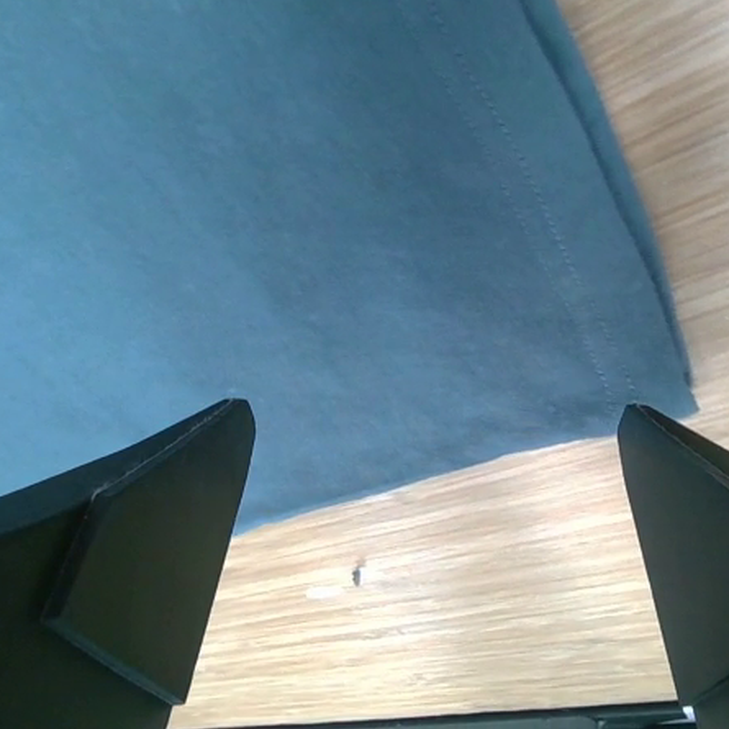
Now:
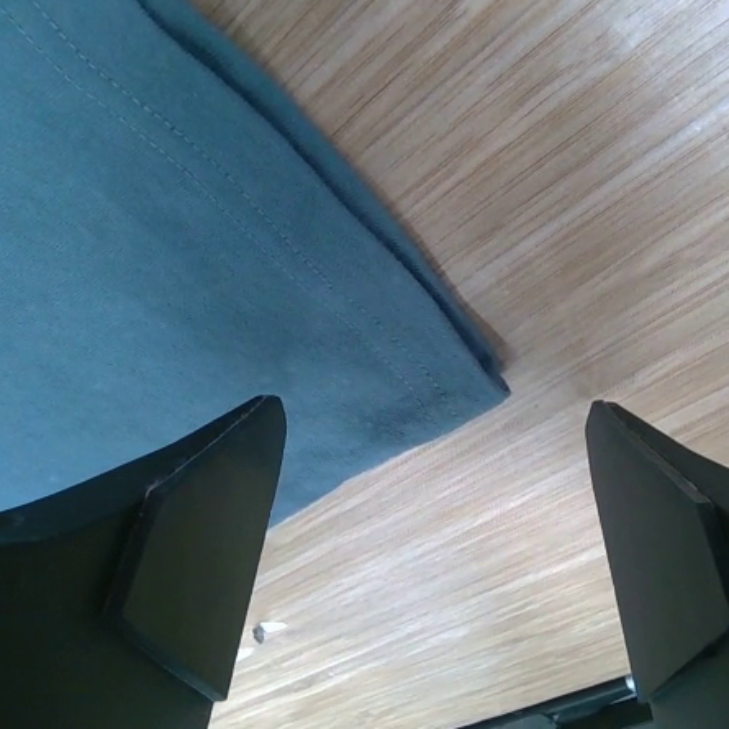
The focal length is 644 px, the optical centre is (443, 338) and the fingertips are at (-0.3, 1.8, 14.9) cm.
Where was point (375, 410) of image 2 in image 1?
[563, 397]
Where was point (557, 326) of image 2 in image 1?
out of view
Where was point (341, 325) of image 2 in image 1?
[565, 313]
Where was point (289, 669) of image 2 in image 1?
[367, 616]
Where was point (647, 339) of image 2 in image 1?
out of view
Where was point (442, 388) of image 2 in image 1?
[638, 391]
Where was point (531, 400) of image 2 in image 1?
[708, 420]
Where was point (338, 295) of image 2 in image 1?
[577, 287]
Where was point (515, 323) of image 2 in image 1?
[721, 348]
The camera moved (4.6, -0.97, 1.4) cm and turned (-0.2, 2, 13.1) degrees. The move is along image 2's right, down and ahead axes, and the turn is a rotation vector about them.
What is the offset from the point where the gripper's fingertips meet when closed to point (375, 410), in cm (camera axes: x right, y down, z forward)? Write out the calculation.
Match in image 1: (563, 397)
Lens distortion: small
Without the rotation = (563, 397) rotated by (0.2, -2, -13.1) degrees = (550, 368)
Shift in x = 550 - 375 = 175 px
Pixels from centre = 550 - 443 = 107 px
Depth = (focal length * move right - pixels from centre * move ahead) / shift = (644 * 4.6 - 107 * 1.4) / 175 = (2962.4 - 149.8) / 175 = 2812.6 / 175 = 16.1 cm
Right of the camera = (x - centre x) * depth / focal length = (375 - 443) * 16.1 / 644 = -1.7 cm
Down from the camera = (y - centre y) * depth / focal length = (410 - 338) * 16.1 / 644 = 1.8 cm
From the fingertips = (right, down, depth) - fingertips = (-1.7, 1.8, 16.1) - (-0.3, 1.8, 14.9) = (-1.4, 0.0, 1.2) cm
Between the fingers? maybe
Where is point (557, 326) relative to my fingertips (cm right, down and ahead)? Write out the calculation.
Match in image 1: out of view, so can't triangulate
Estimated depth ~ 14.7 cm
Right of the camera = (x - centre x) * depth / focal length = (557 - 443) * 14.7 / 644 = 2.6 cm
Down from the camera = (y - centre y) * depth / focal length = (326 - 338) * 14.7 / 644 = -0.3 cm
From the fingertips = (right, down, depth) - fingertips = (2.6, -0.3, 14.7) - (-0.3, 1.8, 14.9) = (2.9, -2.1, -0.2) cm
Between the fingers? maybe
